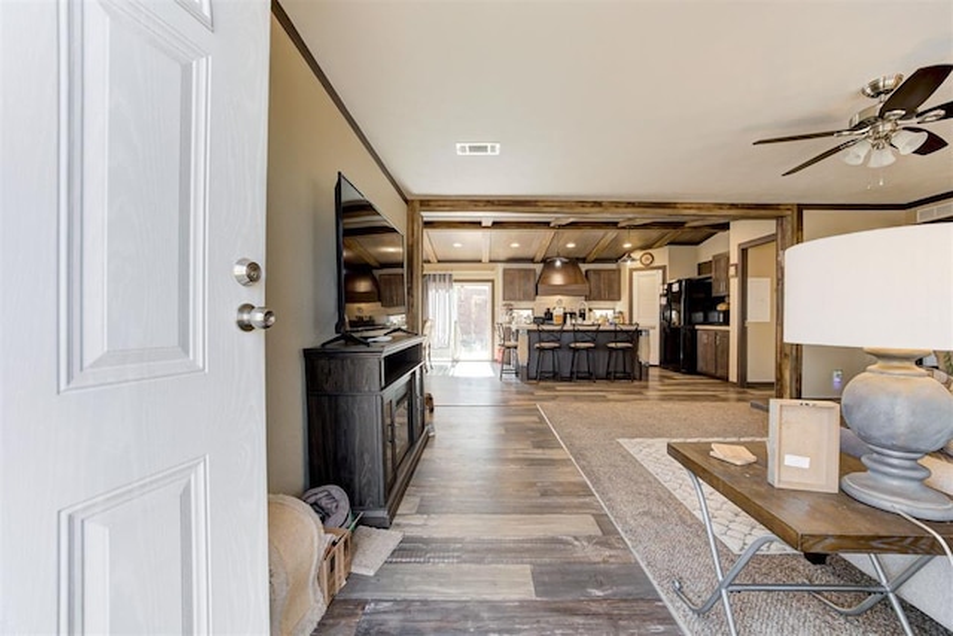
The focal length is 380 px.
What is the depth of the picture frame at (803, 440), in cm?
105.8
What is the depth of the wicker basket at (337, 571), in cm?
151.0
